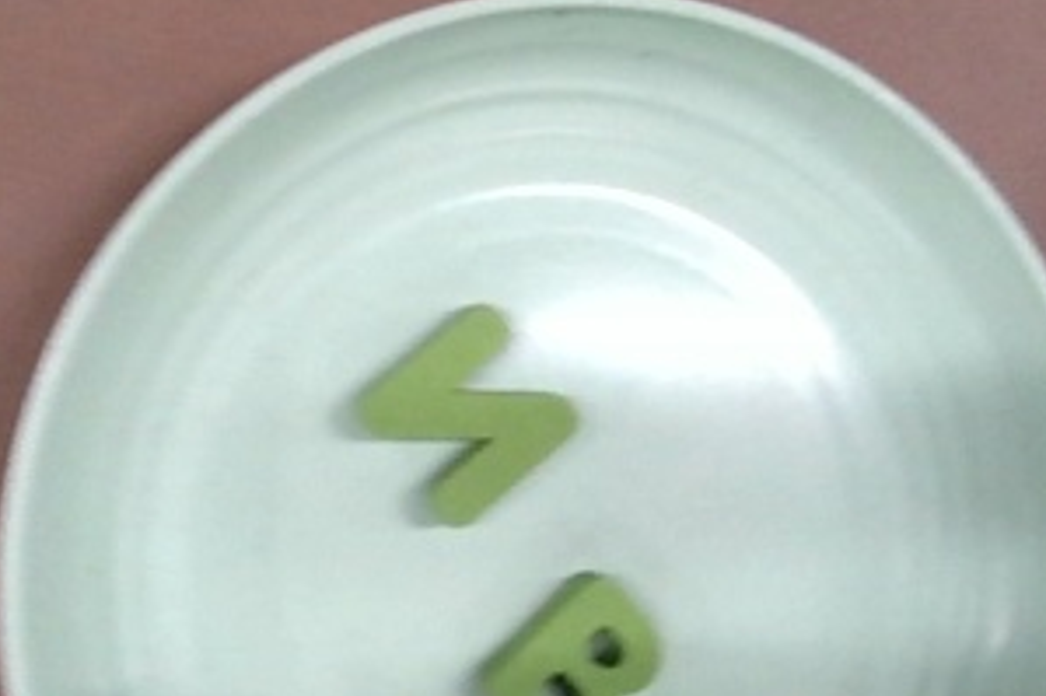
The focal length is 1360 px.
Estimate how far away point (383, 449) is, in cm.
24.5
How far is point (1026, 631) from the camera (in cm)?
26.2
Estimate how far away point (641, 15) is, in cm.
23.4
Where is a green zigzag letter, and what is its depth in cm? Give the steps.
Position in the image: (421, 403)
Endpoints: (416, 347), (520, 479)
Apparent span = sqrt((520 - 416)^2 + (479 - 347)^2) = 168 px
Actual span: about 3.0 cm
Depth = focal length * actual span / apparent span = 1360 * 3.0 / 168 = 24.3 cm
